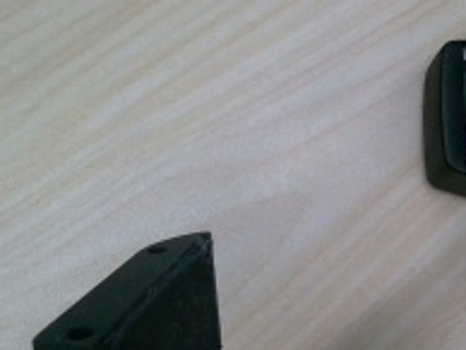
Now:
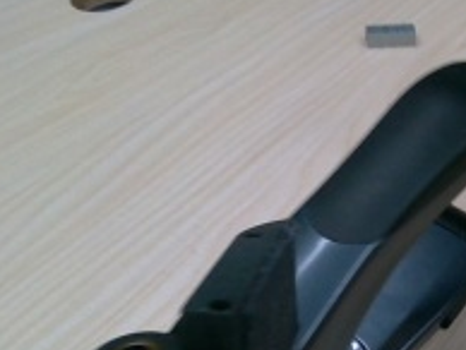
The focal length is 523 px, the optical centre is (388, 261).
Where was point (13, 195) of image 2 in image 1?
out of view
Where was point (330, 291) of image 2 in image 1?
moved
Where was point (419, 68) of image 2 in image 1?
out of view
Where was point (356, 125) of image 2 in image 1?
out of view
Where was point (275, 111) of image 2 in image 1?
out of view
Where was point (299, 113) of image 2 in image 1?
out of view
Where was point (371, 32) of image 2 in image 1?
out of view
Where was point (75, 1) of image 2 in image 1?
out of view
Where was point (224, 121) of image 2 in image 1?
out of view
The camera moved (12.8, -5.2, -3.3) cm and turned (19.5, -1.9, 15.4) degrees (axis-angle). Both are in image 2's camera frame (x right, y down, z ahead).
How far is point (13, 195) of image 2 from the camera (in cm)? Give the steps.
Match in image 1: out of view, so can't triangulate
Estimated depth ~ 27.9 cm
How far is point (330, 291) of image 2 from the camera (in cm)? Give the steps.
Match in image 1: it moved, so can't triangulate
Estimated depth ~ 14.3 cm
